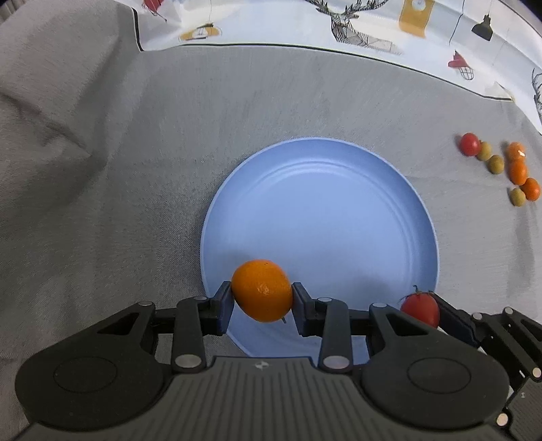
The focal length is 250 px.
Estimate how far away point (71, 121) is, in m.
0.154
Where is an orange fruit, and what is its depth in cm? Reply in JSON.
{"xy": [260, 287], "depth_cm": 12.6}
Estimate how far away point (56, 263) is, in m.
0.160
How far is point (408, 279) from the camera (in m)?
0.186
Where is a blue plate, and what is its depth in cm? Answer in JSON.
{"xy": [320, 207], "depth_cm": 20.5}
